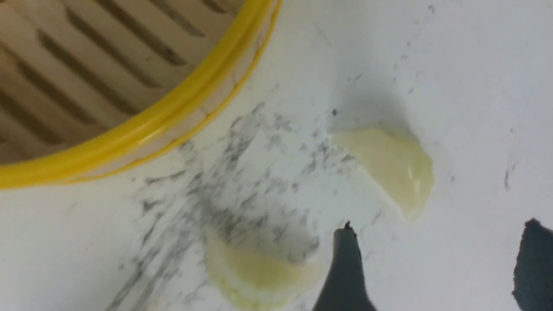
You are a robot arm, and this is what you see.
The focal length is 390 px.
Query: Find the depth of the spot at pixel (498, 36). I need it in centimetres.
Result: 22.0
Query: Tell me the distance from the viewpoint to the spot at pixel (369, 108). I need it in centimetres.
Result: 21.0
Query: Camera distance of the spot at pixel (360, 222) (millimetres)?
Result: 205
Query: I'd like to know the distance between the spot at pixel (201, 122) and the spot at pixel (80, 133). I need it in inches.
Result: 2.0
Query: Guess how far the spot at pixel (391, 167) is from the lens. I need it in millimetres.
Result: 207
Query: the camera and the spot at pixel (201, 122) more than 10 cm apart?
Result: yes
